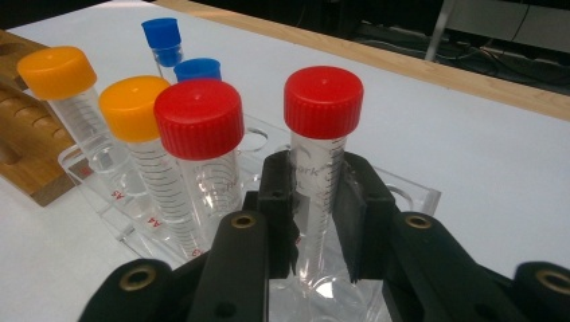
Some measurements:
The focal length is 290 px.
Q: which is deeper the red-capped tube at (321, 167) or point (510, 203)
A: point (510, 203)
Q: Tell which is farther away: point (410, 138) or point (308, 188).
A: point (410, 138)
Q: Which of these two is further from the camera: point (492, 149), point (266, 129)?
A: point (492, 149)
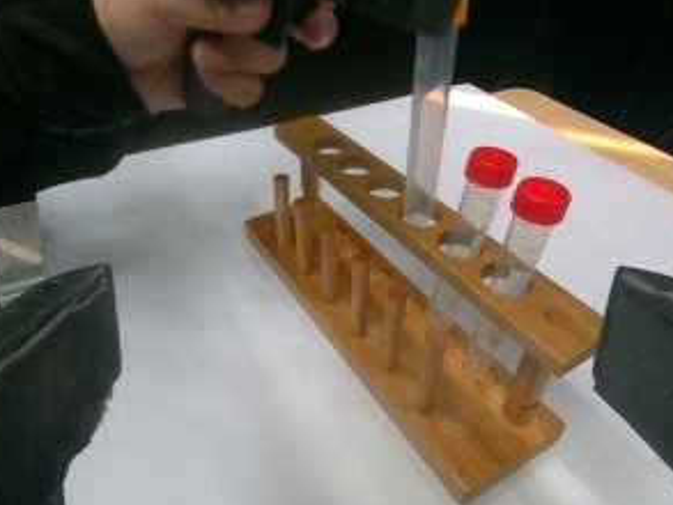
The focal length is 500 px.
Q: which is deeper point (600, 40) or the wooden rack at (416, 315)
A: point (600, 40)
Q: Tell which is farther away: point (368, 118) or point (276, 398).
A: point (368, 118)
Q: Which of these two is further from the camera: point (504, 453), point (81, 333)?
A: point (504, 453)
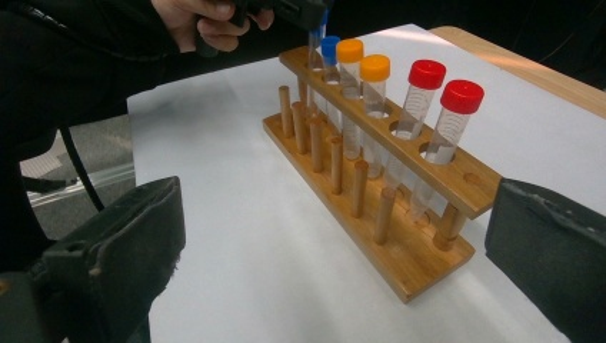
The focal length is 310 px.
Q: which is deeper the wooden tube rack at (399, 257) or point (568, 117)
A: point (568, 117)
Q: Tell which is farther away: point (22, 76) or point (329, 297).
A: point (22, 76)
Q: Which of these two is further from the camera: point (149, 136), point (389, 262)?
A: point (149, 136)
